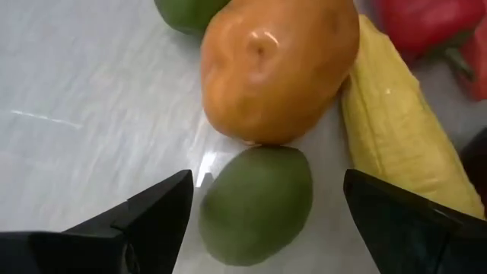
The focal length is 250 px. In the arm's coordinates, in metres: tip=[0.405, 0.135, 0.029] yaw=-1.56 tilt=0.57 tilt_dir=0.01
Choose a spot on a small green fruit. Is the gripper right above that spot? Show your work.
Small green fruit: pixel (258, 205)
Where the gripper would land: (268, 182)
Gap right in the image ≈ -0.005 m
Gap up in the image ≈ -0.010 m
Image right, in the arm's axes = (cos(yaw), sin(yaw)) = (cos(-1.56), sin(-1.56)) = (0.011, -1.000)
Image up, in the arm's axes = (-sin(yaw), cos(yaw)) = (1.000, 0.011)
Move = gap right · image right + gap up · image up = -0.005 · (0.011, -1.000) + (-0.010) · (1.000, 0.011) = (-0.010, 0.005) m
New position = tip + move = (0.405, 0.135) + (-0.010, 0.005) = (0.395, 0.140) m
Length of the move = √((-0.010)² + 0.005²) = 0.011 m
Lined up (within 0.02 m)? 0.011 < 0.02, so yes
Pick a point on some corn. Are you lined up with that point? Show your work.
Corn: pixel (396, 137)
Where the gripper would land: (268, 182)
Gap right in the image ≈ 0.052 m
Gap up in the image ≈ 0.016 m
Image right, in the arm's axes = (cos(yaw), sin(yaw)) = (cos(-1.56), sin(-1.56)) = (0.011, -1.000)
Image up, in the arm's axes = (-sin(yaw), cos(yaw)) = (1.000, 0.011)
Move = gap right · image right + gap up · image up = 0.052 · (0.011, -1.000) + 0.016 · (1.000, 0.011) = (0.017, -0.052) m
New position = tip + move = (0.405, 0.135) + (0.017, -0.052) = (0.422, 0.083) m
Length of the move = √(0.017² + (-0.052)²) = 0.055 m
Lined up (within 0.02 m)? 0.055 ≥ 0.02, so no
